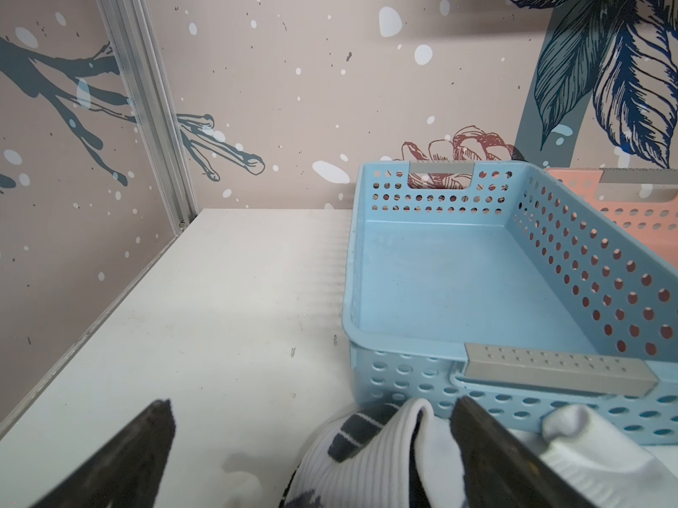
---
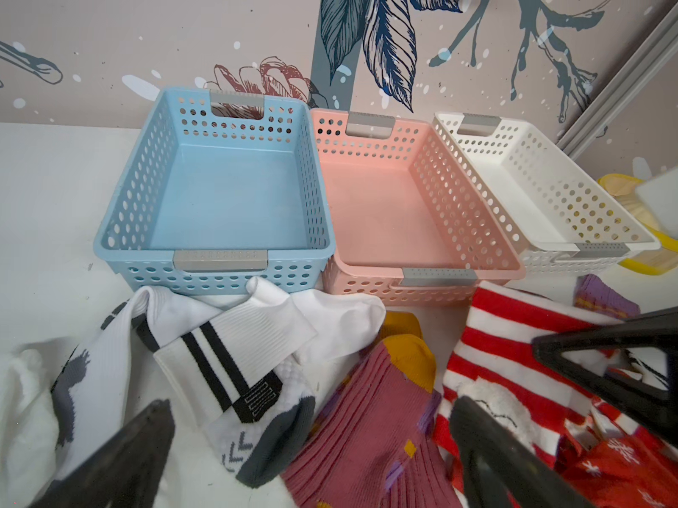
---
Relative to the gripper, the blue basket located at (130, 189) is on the left.
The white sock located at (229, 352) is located 187 millimetres from the end effector's fingertips.
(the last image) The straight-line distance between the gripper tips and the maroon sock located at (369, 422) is 182 millimetres.
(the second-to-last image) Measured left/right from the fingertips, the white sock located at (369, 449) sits 31 millimetres right.
